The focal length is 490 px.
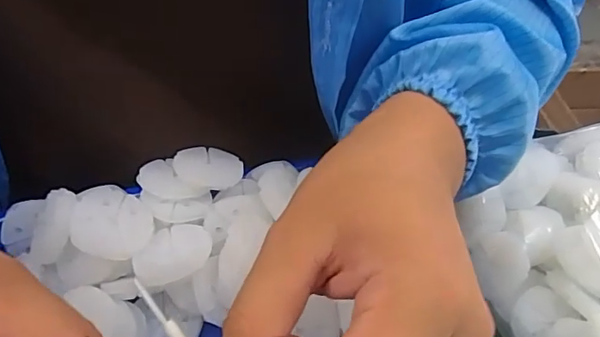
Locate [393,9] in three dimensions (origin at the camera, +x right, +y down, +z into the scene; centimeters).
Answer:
(4.8, -8.2, 25.2)

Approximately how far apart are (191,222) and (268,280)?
116mm

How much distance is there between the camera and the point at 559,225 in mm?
270

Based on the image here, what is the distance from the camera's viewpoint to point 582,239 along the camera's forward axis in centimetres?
25.3

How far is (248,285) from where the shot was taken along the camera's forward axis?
0.528 ft

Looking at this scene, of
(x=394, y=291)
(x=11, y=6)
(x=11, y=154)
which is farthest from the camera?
(x=11, y=154)

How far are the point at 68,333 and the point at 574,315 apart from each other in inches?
8.92

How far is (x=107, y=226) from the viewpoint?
247 mm

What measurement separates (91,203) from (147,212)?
2.7 centimetres

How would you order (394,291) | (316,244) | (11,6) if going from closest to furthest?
(394,291) < (316,244) < (11,6)

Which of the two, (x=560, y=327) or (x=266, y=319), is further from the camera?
(x=560, y=327)

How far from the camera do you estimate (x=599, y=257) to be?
0.800 feet

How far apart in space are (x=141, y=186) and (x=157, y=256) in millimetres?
46

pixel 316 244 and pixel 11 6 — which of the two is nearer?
pixel 316 244

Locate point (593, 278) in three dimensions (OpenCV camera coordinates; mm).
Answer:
(150, 56, 244)

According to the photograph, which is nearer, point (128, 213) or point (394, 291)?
point (394, 291)

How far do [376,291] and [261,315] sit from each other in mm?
38

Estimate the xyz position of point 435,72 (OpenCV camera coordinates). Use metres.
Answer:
(0.063, -0.045, 0.228)

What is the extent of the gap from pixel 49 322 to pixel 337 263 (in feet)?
0.28

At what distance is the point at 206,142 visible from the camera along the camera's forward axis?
0.963ft

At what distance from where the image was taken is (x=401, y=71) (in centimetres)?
24.0

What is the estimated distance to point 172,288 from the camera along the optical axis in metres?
0.24

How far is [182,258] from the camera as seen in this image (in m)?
0.24
